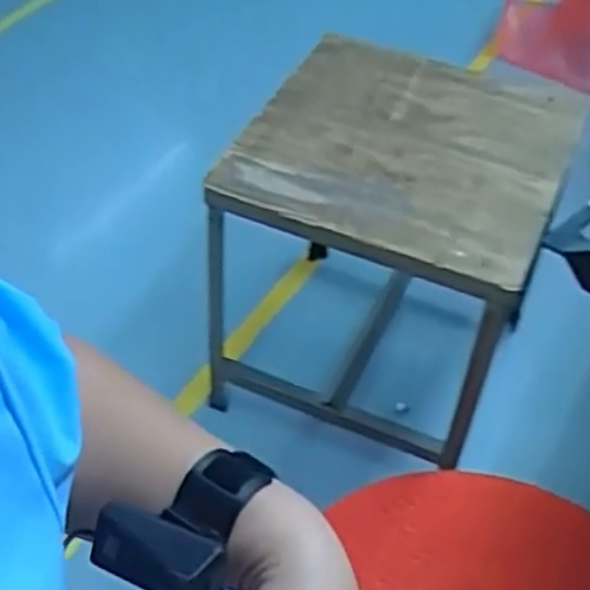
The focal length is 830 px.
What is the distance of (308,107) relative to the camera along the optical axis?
1.181 meters

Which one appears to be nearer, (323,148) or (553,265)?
(323,148)

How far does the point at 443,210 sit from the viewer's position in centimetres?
104.7

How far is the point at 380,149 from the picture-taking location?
1100mm

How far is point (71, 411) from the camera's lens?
379mm

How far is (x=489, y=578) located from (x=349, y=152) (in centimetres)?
54.5

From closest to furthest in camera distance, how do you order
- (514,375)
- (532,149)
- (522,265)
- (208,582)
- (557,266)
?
(208,582) < (522,265) < (532,149) < (557,266) < (514,375)

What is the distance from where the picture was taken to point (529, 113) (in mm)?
1138

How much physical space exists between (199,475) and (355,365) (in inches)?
41.16

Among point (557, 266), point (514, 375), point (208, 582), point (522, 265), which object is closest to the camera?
point (208, 582)

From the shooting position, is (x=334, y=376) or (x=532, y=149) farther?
(x=334, y=376)

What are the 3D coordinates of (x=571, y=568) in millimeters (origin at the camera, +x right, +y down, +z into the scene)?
(319, 317, 961)

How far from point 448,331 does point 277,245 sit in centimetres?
33.5

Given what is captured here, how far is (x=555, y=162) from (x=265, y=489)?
0.775 m

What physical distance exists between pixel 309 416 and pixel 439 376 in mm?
237

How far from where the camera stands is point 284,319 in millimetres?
1540

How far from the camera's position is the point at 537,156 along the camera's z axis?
1072mm

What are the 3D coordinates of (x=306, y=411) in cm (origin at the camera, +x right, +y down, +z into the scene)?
(1.8, 17.9, 127.0)

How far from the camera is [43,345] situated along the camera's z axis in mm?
378

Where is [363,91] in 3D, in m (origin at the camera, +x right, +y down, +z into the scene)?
(0.097, -0.289, 1.194)

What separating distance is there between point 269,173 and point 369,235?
0.514ft

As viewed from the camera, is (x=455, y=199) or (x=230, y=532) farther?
(x=455, y=199)

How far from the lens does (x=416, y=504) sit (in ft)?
3.364
